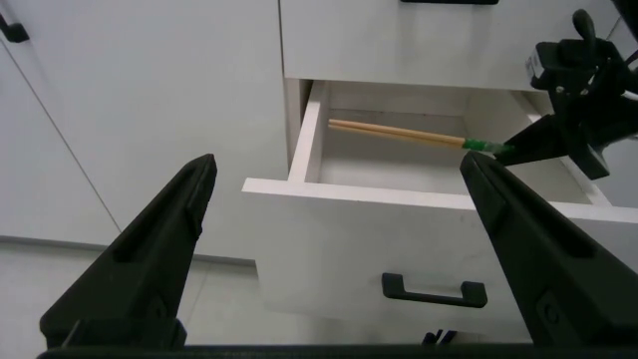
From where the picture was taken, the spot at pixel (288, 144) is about 48.8 cm away.
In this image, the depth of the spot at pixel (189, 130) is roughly 48.6 cm.
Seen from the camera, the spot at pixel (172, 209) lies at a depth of 9.7 cm.
